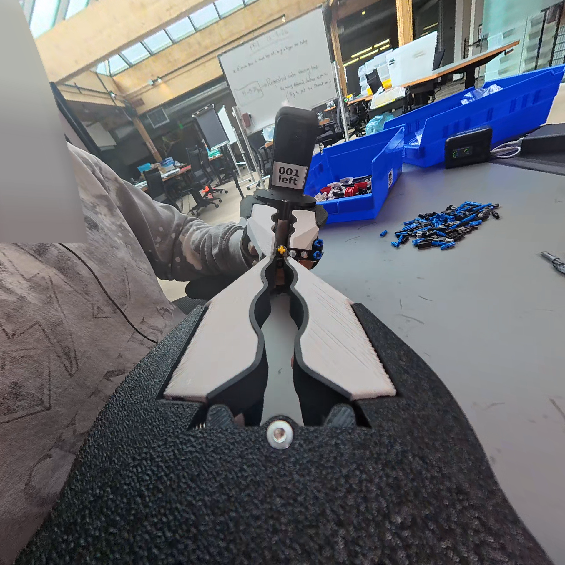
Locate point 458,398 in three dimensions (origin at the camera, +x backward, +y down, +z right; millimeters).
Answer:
(-170, 83, 126)

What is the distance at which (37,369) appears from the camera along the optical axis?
17.1 centimetres

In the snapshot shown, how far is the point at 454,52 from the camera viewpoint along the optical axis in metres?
4.837

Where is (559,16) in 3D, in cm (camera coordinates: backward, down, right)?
(-331.0, -371.6, 387.2)

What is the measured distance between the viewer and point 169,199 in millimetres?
3500

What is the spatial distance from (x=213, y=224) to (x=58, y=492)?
3836mm

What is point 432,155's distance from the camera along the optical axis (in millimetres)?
546

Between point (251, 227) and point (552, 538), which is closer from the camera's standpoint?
point (552, 538)

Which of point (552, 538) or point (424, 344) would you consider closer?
point (552, 538)

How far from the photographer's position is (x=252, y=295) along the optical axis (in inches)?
3.97

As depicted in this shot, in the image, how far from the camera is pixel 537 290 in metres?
0.216

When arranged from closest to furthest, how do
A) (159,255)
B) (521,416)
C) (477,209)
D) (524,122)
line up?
(521,416)
(477,209)
(159,255)
(524,122)

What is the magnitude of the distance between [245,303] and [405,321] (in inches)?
7.90

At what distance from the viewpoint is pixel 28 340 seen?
0.564ft

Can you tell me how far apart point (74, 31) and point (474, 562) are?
20.674 feet

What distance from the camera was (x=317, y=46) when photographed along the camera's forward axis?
1941 mm

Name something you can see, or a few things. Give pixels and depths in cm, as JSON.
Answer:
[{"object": "beam", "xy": [301, 253], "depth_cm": 16.6}]

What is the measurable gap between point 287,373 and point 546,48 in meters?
6.303
